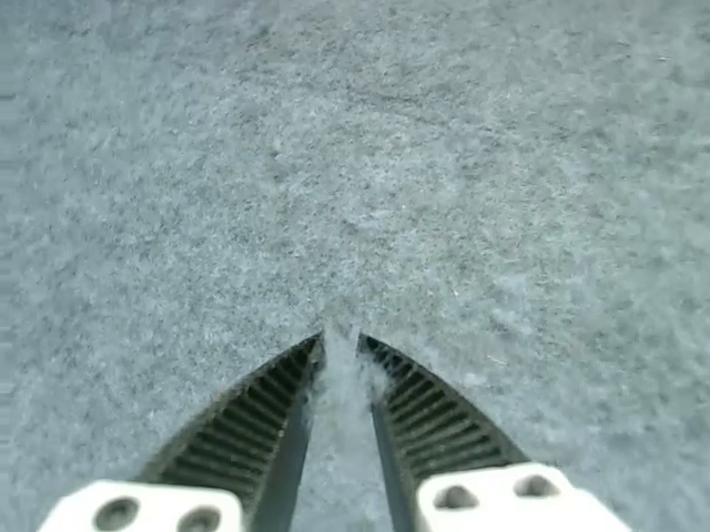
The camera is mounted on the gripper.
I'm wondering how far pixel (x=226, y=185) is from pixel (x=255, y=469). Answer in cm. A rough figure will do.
15 centimetres.
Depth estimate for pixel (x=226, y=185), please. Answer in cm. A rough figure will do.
22 centimetres.
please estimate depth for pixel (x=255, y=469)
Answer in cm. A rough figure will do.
9 centimetres.
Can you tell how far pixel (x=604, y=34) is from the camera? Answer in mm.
197 millimetres.
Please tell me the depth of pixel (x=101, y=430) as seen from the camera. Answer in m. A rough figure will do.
0.19 metres.
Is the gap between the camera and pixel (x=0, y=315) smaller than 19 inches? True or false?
True.
